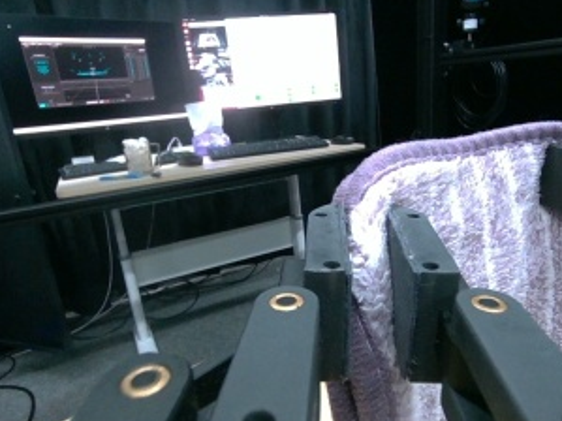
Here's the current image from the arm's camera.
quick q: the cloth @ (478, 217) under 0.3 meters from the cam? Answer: yes
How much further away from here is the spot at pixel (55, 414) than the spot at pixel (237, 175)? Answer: 0.21 meters
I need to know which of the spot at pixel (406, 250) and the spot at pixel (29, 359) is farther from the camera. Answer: the spot at pixel (29, 359)
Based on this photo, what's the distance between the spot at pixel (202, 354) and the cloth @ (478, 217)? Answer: 1.60 meters
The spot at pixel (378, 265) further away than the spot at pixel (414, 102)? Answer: no
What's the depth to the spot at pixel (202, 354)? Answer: 1.59 meters
